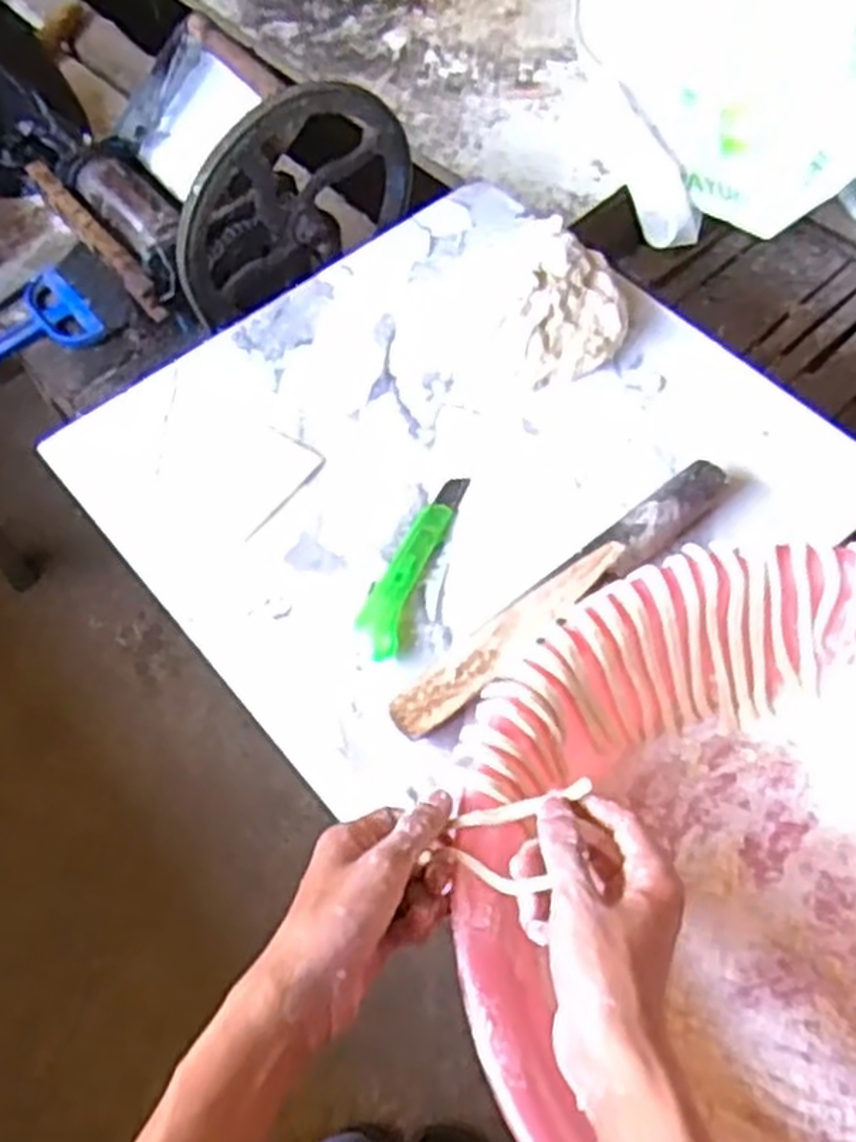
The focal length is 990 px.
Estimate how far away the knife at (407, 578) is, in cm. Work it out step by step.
Edge pixels: (448, 480), (372, 659)
Actual size across the line of sight ~ 14.7 cm
Size in the image = sqrt((448 - 372)**2 + (659 - 480)**2) = 194 px
Distance = focal length * actual size / size in the image = 990 * 14.7 / 194 = 75.0 cm
